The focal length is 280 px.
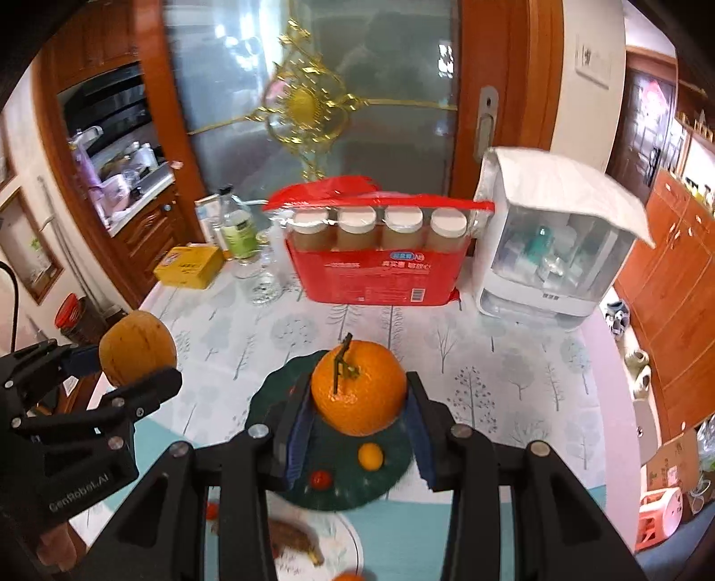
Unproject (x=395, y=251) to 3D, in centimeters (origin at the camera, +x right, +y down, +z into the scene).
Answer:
(5.4, -8.2, 39.5)

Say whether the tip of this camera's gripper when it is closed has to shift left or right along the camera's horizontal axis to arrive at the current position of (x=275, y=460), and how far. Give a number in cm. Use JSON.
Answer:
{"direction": "left", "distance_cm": 2.6}

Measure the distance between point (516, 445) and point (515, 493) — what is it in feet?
1.169

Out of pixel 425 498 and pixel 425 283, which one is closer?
pixel 425 498

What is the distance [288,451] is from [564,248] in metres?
0.455

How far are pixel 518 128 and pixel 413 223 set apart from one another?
305mm

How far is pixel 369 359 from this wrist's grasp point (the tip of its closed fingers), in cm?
2.9

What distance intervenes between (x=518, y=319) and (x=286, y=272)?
1.622 ft

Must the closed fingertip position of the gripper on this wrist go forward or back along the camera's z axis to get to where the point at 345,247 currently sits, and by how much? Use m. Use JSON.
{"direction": "forward", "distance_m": 0.270}

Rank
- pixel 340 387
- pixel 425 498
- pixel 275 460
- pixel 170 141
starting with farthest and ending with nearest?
pixel 170 141
pixel 425 498
pixel 340 387
pixel 275 460

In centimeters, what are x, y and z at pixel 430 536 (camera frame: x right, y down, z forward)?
(9.5, 30.3, 25.6)

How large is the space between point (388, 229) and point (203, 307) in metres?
0.435

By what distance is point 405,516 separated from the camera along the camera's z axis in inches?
11.03

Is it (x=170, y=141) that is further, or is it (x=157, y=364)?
(x=170, y=141)

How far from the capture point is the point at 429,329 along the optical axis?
47.4cm

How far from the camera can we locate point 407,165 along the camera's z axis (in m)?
0.508

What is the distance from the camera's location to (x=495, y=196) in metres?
0.350

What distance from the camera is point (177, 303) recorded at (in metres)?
0.554

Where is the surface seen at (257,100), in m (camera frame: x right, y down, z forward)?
(-0.211, -0.432, 0.421)

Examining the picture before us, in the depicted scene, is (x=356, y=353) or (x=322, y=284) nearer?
(x=356, y=353)

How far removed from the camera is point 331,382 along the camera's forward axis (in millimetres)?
101

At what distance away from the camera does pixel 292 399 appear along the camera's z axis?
0.096 metres

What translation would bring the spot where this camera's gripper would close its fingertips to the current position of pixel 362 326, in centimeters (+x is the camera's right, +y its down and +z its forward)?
(0.6, -0.2, 35.9)

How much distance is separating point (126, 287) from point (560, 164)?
5.449 feet

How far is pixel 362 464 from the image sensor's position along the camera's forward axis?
1.038ft

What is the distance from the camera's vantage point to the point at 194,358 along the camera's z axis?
0.456 metres

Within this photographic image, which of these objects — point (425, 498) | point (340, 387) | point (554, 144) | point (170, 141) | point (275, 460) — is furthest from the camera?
point (170, 141)
